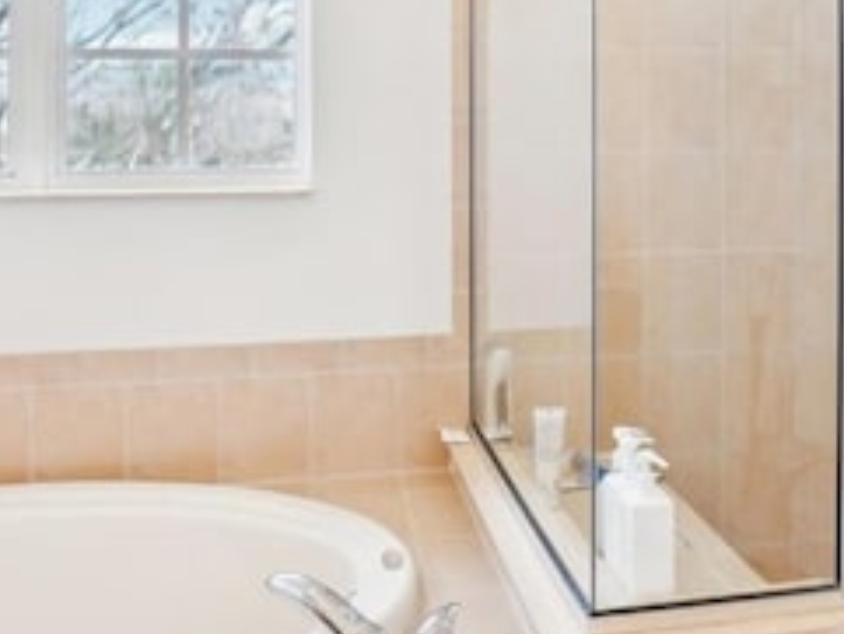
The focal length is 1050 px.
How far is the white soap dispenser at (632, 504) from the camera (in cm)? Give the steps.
Opposite edges: (630, 425), (637, 604)
True size ≈ 26.8 cm
Size in the image = √((637 − 630)² + (604 − 425)²) = 179 px
Depth = focal length × true size / size in the image = 1050 × 26.8 / 179 = 157.2 cm
